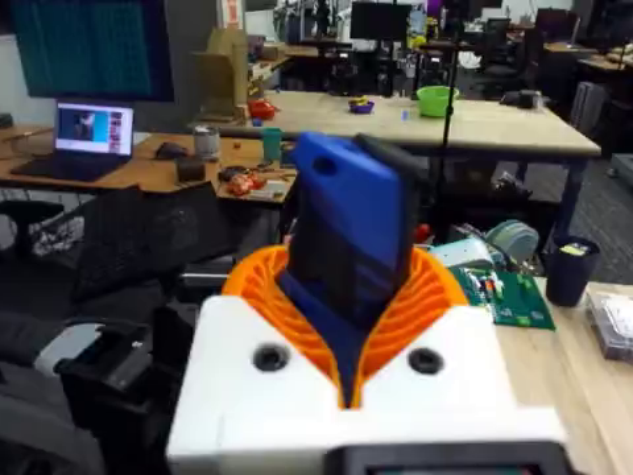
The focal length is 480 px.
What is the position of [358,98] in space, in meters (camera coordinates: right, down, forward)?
(0.238, -0.798, 2.744)

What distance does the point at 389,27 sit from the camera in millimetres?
4686

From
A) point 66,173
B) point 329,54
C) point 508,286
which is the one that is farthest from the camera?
point 329,54

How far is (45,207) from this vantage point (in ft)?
5.489

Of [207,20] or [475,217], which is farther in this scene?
[207,20]

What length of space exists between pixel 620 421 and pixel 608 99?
4.737m

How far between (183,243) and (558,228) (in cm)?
183.3

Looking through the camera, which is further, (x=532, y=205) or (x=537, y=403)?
(x=532, y=205)

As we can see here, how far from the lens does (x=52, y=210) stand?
5.515 ft

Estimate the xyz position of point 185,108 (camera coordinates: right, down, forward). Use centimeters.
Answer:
(-63.1, -62.1, 234.0)

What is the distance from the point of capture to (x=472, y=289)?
83.5 centimetres

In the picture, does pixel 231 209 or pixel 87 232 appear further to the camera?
pixel 231 209

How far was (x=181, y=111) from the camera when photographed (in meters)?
2.308

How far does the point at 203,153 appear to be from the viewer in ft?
5.805

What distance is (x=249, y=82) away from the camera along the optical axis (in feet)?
8.651

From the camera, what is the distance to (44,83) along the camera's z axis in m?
1.933

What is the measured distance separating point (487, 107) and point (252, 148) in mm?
1536

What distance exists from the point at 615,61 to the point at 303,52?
9.923 ft

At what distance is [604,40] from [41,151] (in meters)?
5.657

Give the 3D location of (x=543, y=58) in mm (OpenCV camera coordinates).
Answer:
(2554, -2010, 5301)

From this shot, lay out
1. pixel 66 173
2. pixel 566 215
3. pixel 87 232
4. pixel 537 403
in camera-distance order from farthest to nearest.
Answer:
pixel 566 215 → pixel 66 173 → pixel 87 232 → pixel 537 403

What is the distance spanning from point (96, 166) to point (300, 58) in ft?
10.008

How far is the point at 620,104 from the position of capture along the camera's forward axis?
162.66 inches
